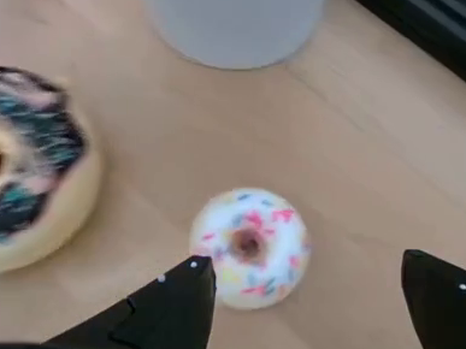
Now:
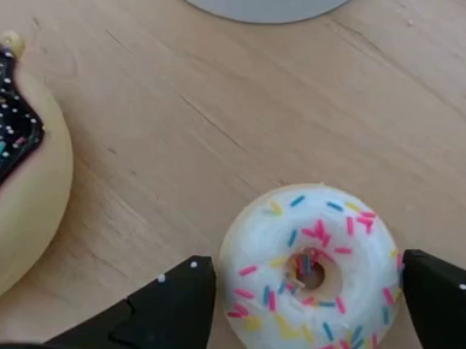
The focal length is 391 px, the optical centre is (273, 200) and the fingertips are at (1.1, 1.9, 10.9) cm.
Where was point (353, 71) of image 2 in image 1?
[296, 105]
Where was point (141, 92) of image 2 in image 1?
[148, 118]
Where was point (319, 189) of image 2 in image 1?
[259, 191]
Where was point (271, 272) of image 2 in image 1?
[221, 241]
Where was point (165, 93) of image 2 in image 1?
[165, 119]
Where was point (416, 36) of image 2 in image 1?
[339, 80]
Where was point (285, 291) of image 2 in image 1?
[228, 254]
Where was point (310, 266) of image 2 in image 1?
[249, 239]
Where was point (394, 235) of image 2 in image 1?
[306, 222]
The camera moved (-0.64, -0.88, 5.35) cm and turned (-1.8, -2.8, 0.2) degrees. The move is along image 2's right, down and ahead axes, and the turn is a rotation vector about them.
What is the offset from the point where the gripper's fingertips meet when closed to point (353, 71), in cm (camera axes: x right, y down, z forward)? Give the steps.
Match in image 1: (296, 105)
Lens distortion: small
Corrected for the turn = (296, 105) rotated by (1.8, 2.8, -0.2) degrees = (315, 91)
Shift in x = 315 − 353 = -38 px
Pixels from centre = 315 − 273 = 42 px
Depth = (focal length × move right − pixels from centre × move ahead) ÷ shift = (391 × (-0.64) − 42 × 5.35) ÷ (-38) = (-250.24 − 224.7) ÷ (-38) = -474.94 ÷ (-38) = 12.5 cm
Right of the camera = (x − centre x) × depth ÷ focal length = (353 − 273) × 12.5 ÷ 391 = 2.6 cm
Down from the camera = (y − centre y) × depth ÷ focal length = (71 − 200) × 12.5 ÷ 391 = -4.1 cm
Offset = (right, down, depth) − fingertips = (2.6, -4.1, 12.5) − (1.1, 1.9, 10.9) = (1.5, -6.0, 1.6) cm
Between the fingers? no
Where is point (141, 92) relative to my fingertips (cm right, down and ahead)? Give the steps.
Match in image 1: (148, 118)
Lens distortion: small
Corrected for the turn = (148, 118) rotated by (1.8, 2.8, -0.2) degrees = (168, 107)
Shift in x = 168 − 141 = 27 px
Pixels from centre = 168 − 273 = -105 px
Depth = (focal length × move right − pixels from centre × move ahead) ÷ shift = (391 × (-0.64) − (-105) × 5.35) ÷ 27 = (-250.24 − (-561.75)) ÷ 27 = 311.51 ÷ 27 = 11.5 cm
Right of the camera = (x − centre x) × depth ÷ focal length = (141 − 273) × 11.5 ÷ 391 = -3.9 cm
Down from the camera = (y − centre y) × depth ÷ focal length = (92 − 200) × 11.5 ÷ 391 = -3.2 cm
Offset = (right, down, depth) − fingertips = (-3.9, -3.2, 11.5) − (1.1, 1.9, 10.9) = (-5.0, -5.1, 0.6) cm
Between the fingers? no
